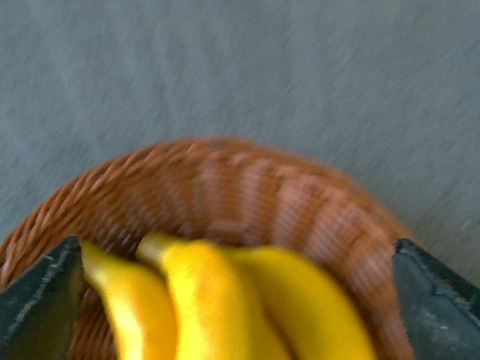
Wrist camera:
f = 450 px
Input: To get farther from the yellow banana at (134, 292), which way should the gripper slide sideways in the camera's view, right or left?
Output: right
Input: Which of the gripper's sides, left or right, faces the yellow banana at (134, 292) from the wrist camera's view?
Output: left
